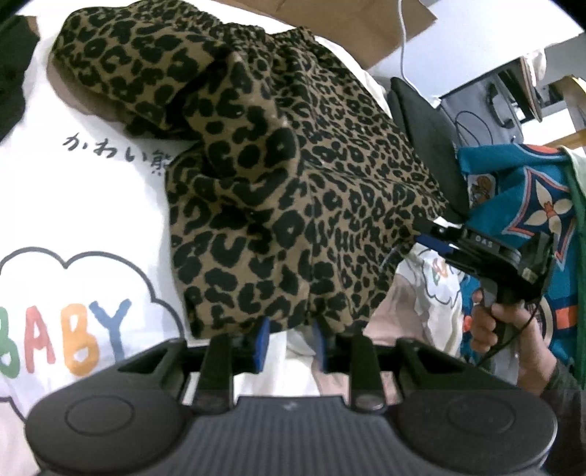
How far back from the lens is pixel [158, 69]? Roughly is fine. 5in
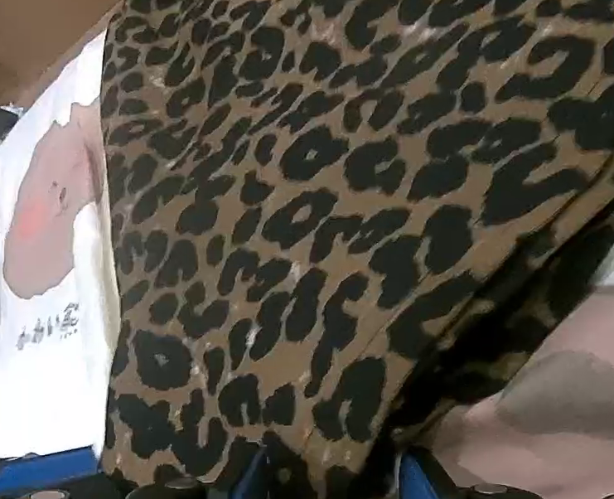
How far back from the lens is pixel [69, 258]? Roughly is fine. 17in
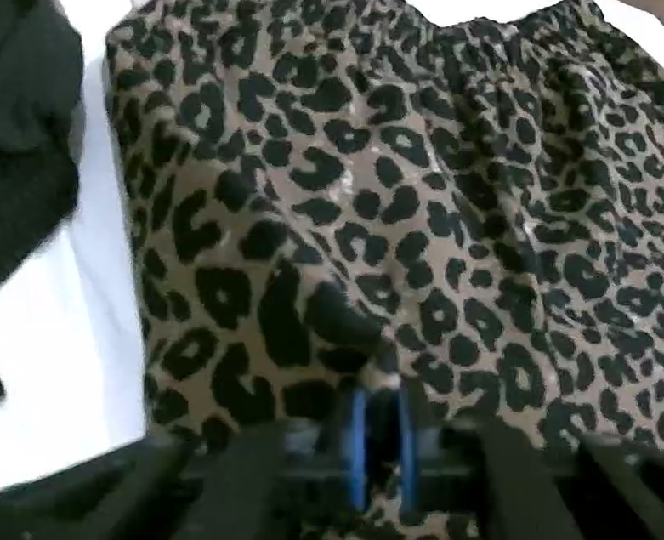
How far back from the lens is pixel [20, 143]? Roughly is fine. 9in
